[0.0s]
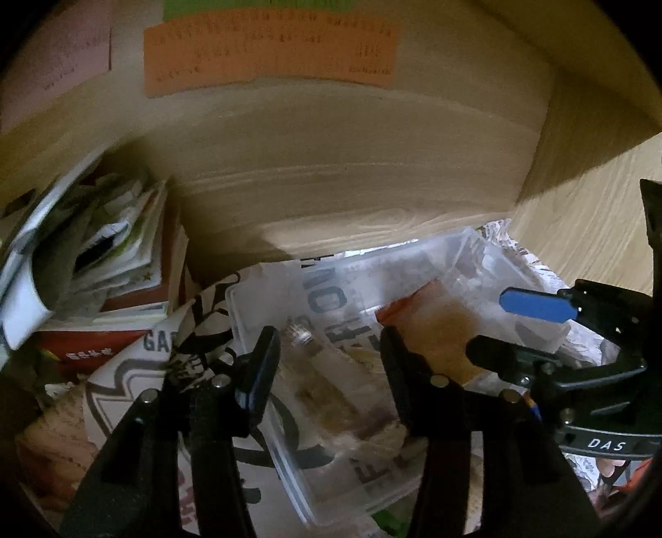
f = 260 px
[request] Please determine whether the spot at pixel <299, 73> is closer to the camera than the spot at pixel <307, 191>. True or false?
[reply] True.
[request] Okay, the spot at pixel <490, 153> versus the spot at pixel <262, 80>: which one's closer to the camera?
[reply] spot at pixel <262, 80>
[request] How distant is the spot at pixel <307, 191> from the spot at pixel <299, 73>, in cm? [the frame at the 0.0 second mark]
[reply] 11.2
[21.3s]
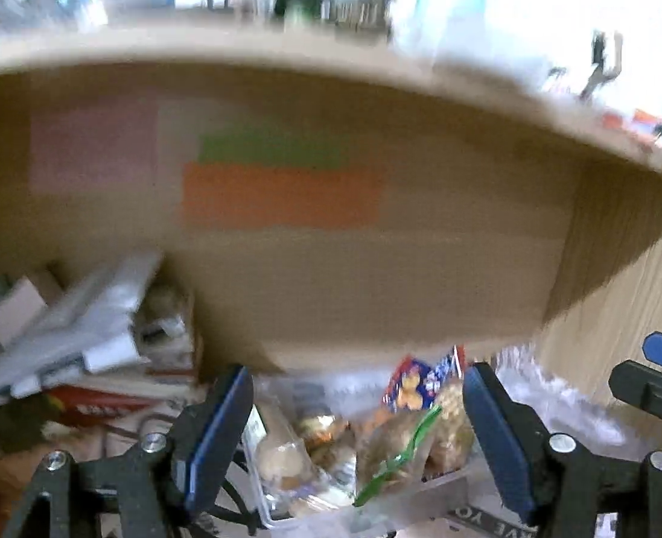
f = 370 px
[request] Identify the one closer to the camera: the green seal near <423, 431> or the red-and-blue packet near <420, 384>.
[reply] green seal
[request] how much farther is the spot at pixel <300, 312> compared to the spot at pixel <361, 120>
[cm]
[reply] 6.5
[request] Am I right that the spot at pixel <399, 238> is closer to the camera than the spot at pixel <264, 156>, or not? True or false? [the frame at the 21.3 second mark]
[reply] False.
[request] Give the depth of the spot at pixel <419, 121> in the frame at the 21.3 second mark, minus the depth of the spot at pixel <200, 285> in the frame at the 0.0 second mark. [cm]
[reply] 11.6
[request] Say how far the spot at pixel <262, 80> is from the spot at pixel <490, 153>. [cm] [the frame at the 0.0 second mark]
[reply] 29.7
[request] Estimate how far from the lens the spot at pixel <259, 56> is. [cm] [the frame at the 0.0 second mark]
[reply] 13.3
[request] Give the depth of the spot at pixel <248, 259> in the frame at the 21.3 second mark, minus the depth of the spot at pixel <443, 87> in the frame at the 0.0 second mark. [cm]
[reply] 18.7
